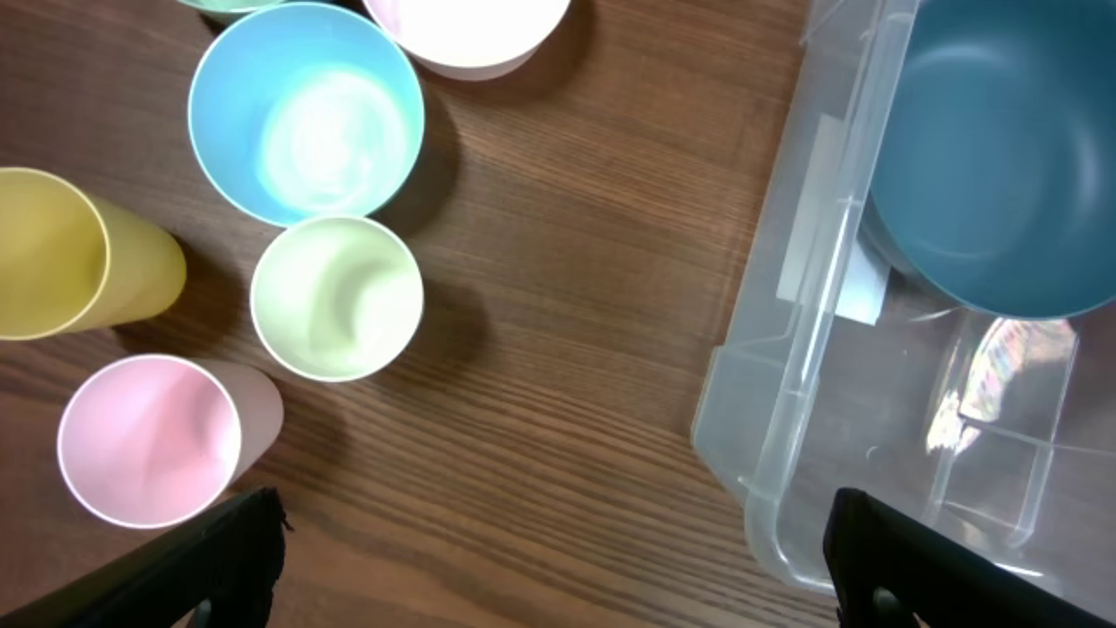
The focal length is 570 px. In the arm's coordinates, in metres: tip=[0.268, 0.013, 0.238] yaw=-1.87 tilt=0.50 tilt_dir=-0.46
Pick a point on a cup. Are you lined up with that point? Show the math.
Cup: at (91, 262)
Where the gripper would land: (522, 384)
Error right in the picture: about -0.251 m
Error up in the picture: about 0.070 m
Picture right, in the arm's axes = (cos(yaw), sin(yaw)) = (cos(-1.87), sin(-1.87)) = (-0.295, -0.956)
Picture up, in the arm's axes = (-sin(yaw), cos(yaw)) = (0.956, -0.295)
Move = error right * picture right + error up * picture up = -0.251 * (-0.295, -0.956) + 0.070 * (0.956, -0.295) = (0.141, 0.219) m
Goal = tip + move = (0.268, 0.013) + (0.141, 0.219) = (0.409, 0.232) m
Distance to move = sqrt(0.141^2 + 0.219^2) = 0.260 m
Lined up (within 0.02 m)? 0.260 >= 0.02, so no
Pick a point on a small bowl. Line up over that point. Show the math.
Small bowl: at (307, 112)
Where the gripper would land: (522, 384)
Error right in the picture: about -0.130 m
Error up in the picture: about 0.162 m
Picture right, in the arm's axes = (cos(yaw), sin(yaw)) = (cos(-1.87), sin(-1.87)) = (-0.295, -0.956)
Picture up, in the arm's axes = (-sin(yaw), cos(yaw)) = (0.956, -0.295)
Move = error right * picture right + error up * picture up = -0.130 * (-0.295, -0.956) + 0.162 * (0.956, -0.295) = (0.193, 0.076) m
Goal = tip + move = (0.268, 0.013) + (0.193, 0.076) = (0.461, 0.089) m
Distance to move = sqrt(0.193^2 + 0.076^2) = 0.207 m
Lined up before moving (within 0.02 m)? 0.207 >= 0.02, so no
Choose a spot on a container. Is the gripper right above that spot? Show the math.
Container: at (916, 400)
Where the gripper would land: (522, 384)
Error right in the picture: about 0.257 m
Error up in the picture: about -0.011 m
Picture right, in the arm's axes = (cos(yaw), sin(yaw)) = (cos(-1.87), sin(-1.87)) = (-0.295, -0.956)
Picture up, in the arm's axes = (-sin(yaw), cos(yaw)) = (0.956, -0.295)
Move = error right * picture right + error up * picture up = 0.257 * (-0.295, -0.956) + (-0.011) * (0.956, -0.295) = (-0.086, -0.242) m
Goal = tip + move = (0.268, 0.013) + (-0.086, -0.242) = (0.182, -0.229) m
Distance to move = sqrt((-0.086)^2 + (-0.242)^2) = 0.257 m
Lined up (within 0.02 m)? 0.257 >= 0.02, so no
